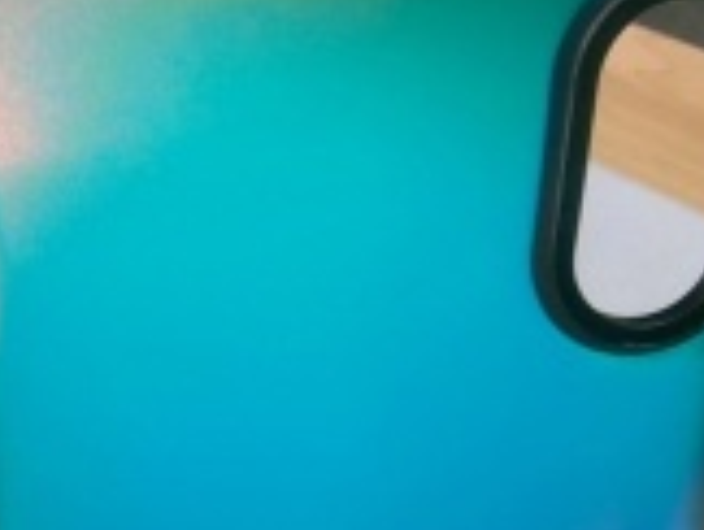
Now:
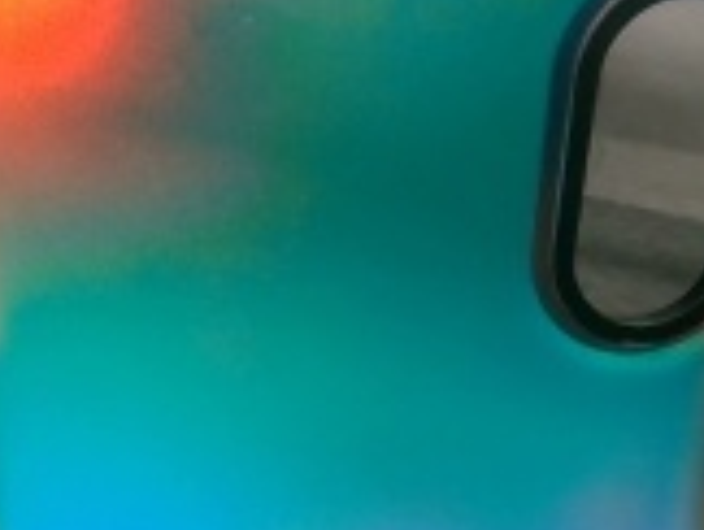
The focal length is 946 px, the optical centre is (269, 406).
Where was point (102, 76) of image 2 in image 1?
moved
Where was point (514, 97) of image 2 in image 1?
moved
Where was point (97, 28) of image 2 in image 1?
moved
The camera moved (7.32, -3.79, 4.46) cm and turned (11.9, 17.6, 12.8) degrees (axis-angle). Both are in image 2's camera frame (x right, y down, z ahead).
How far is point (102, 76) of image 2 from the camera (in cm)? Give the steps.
Same point in image 1: it moved, so can't triangulate
Depth by eye ~ 7.7 cm
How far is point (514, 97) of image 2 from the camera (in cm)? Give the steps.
Same point in image 1: it moved, so can't triangulate
Depth by eye ~ 7.8 cm
